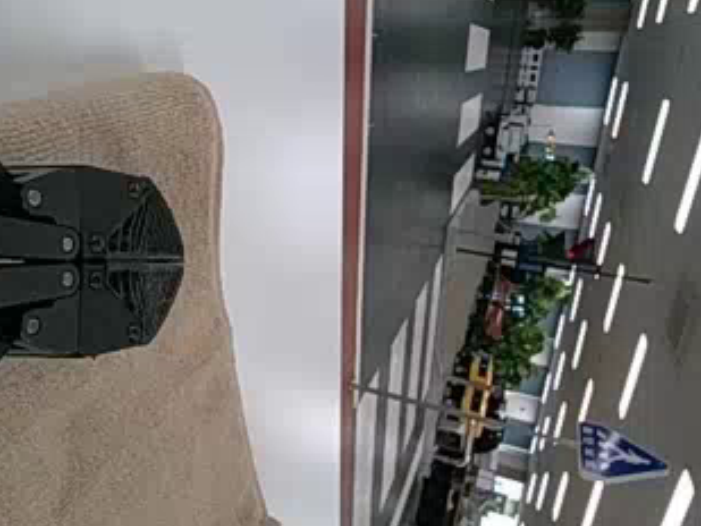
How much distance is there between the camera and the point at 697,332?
4662 millimetres

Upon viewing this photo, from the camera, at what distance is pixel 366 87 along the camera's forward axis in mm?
3040

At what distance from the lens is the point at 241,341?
0.379 metres

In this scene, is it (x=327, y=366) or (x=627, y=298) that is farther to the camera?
(x=627, y=298)

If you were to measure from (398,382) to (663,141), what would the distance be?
17.580 ft

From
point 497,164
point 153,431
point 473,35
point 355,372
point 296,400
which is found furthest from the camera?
point 497,164

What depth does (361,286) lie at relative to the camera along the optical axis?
11.921 feet

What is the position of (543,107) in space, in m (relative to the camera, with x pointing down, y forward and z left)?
(-4.156, 13.091, -5.149)

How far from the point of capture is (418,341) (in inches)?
236.71

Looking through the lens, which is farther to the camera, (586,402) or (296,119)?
(586,402)

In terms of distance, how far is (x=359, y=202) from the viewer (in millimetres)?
3274

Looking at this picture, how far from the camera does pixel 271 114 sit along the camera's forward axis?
365 mm

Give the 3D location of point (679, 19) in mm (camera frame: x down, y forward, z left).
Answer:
(-3632, 7251, -4893)

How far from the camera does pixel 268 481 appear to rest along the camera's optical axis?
1.548 feet

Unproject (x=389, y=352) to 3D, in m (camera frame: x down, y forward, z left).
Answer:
(0.861, 4.731, -0.369)

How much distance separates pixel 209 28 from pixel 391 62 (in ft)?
11.078

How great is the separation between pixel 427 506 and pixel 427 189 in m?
5.919

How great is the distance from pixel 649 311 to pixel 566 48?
8806mm

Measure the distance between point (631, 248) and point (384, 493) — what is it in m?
5.569

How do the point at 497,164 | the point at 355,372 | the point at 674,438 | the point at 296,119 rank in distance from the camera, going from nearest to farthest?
the point at 296,119
the point at 355,372
the point at 674,438
the point at 497,164

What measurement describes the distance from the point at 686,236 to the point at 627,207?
141.94 inches

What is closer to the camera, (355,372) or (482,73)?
(355,372)

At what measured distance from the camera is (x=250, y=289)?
1.253 feet
